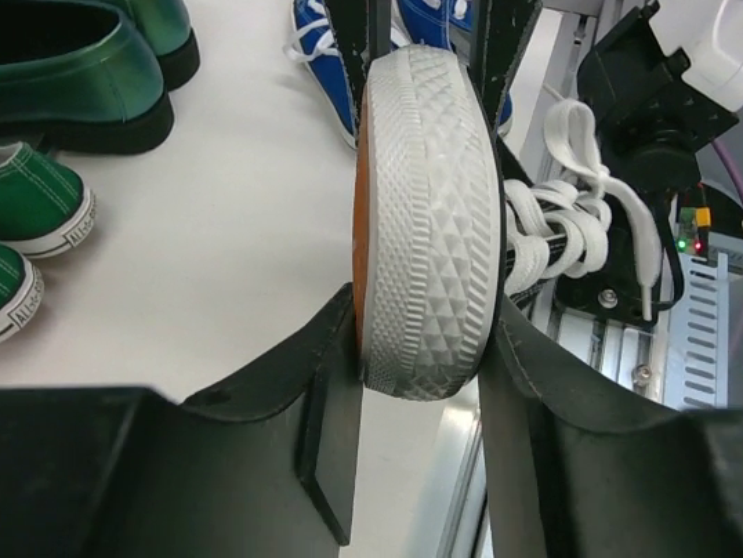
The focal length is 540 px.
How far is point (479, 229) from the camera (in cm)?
10.5
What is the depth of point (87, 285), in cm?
38.2
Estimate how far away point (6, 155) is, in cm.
32.5
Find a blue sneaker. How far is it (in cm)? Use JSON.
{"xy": [430, 6], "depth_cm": 45.9}
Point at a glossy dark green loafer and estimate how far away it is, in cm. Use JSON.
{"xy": [65, 71], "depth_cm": 37.9}
